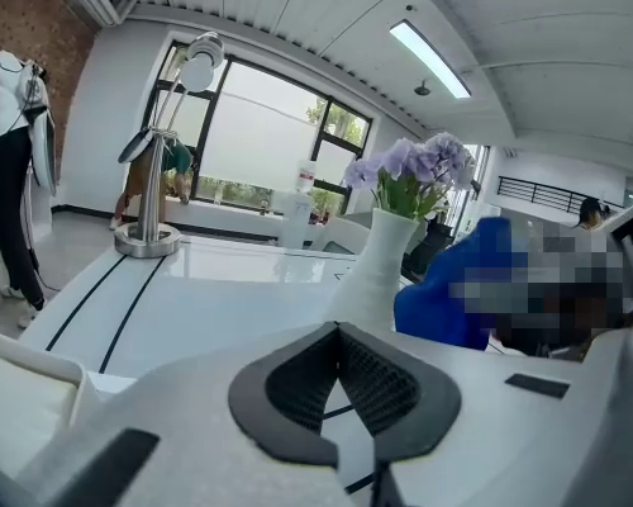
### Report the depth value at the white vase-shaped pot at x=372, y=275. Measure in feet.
Approximately 0.7 feet

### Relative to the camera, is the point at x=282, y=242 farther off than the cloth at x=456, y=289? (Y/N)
Y

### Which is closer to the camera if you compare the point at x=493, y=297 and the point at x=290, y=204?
The point at x=493, y=297

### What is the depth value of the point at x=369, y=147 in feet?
Approximately 10.1 feet

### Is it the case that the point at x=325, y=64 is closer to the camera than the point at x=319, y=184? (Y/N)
Y

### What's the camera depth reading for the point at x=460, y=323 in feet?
Approximately 0.4 feet

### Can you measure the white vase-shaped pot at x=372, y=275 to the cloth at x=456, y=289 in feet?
Approximately 0.3 feet

